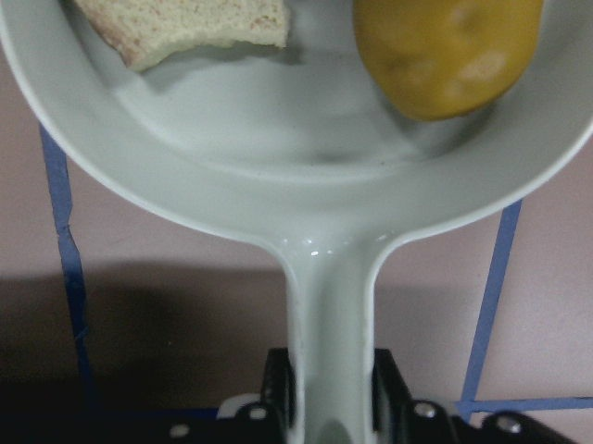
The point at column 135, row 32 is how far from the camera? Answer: 16.2 centimetres
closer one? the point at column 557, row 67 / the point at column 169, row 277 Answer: the point at column 557, row 67
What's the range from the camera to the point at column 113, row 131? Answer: 16.3 centimetres
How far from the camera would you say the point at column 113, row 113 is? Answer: 17.2 centimetres
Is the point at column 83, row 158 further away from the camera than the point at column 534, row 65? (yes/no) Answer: no
